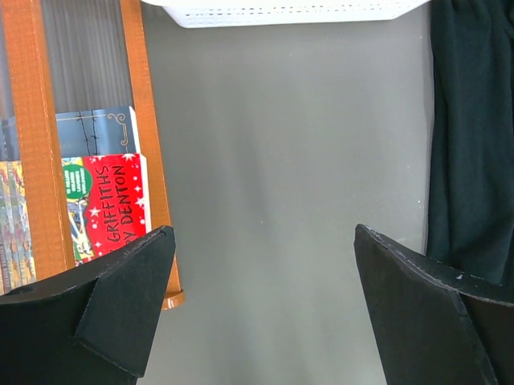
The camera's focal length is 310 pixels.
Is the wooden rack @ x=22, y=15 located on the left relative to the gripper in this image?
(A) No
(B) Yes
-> B
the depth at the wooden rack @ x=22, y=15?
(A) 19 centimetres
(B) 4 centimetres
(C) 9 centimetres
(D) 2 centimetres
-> A
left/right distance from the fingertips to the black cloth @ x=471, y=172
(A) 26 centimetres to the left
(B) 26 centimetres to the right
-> B
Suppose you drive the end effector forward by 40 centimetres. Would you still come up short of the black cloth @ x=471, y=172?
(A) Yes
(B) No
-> B
